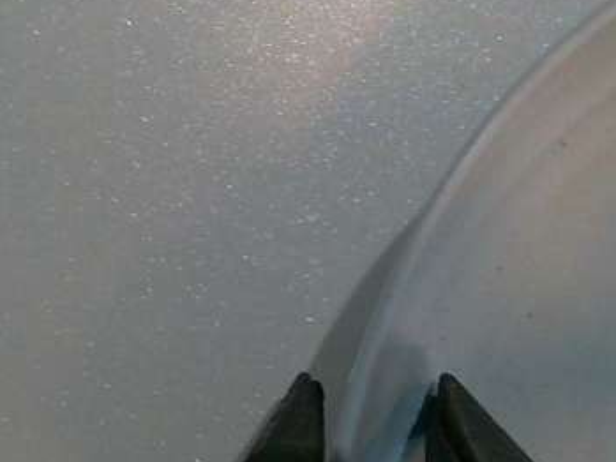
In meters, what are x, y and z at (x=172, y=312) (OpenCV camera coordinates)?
(-0.020, 0.012, 0.104)

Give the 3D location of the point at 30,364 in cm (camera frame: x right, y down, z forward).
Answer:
(-4.0, 1.9, 10.2)

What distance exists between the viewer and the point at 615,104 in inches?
4.09

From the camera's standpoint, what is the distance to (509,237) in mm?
101

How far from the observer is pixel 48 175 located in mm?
104

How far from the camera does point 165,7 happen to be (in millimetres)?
107

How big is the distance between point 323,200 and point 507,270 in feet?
0.10

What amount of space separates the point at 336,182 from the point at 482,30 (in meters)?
0.03

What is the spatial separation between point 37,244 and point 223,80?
37mm

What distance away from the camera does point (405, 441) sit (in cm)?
9.5

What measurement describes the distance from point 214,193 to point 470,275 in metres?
0.04

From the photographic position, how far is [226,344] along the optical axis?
10.4 cm

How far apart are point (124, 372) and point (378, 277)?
1.58 inches

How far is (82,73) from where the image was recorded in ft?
0.34

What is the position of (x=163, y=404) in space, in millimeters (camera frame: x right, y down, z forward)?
(-21, 26, 103)

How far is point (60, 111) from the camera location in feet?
0.34

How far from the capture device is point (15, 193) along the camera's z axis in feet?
0.34
